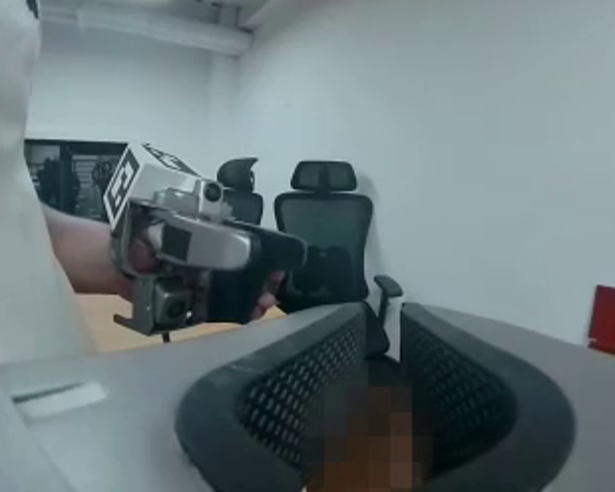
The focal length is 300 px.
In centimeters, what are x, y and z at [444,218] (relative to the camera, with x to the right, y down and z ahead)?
(50.3, -9.0, 103.4)

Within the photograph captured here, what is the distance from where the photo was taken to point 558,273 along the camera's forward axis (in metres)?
0.72

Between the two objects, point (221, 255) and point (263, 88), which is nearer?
point (221, 255)

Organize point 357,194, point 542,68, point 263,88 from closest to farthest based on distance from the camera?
point 542,68 → point 357,194 → point 263,88

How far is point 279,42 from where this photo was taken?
6.534 feet

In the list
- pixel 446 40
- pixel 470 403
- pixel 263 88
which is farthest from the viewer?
pixel 263 88

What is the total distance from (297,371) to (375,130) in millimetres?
1346

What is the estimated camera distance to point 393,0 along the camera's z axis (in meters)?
1.08

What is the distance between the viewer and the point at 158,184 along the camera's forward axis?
10.13 inches

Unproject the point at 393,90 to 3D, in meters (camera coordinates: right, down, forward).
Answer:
(0.355, -0.676, 1.157)

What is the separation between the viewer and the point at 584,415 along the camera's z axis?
0.04 meters

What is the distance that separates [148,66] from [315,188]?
2.36 metres

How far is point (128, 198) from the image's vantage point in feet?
0.80

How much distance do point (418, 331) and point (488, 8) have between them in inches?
47.78

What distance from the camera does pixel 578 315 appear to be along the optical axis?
26.95 inches

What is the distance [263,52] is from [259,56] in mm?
71

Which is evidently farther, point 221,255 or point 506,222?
point 506,222

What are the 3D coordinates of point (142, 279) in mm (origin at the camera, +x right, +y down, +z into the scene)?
(-134, 31, 248)

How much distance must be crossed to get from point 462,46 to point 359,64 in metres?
0.60

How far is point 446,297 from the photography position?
3.507ft

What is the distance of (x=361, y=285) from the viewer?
1324mm

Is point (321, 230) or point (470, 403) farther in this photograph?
point (321, 230)

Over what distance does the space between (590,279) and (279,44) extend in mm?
2378
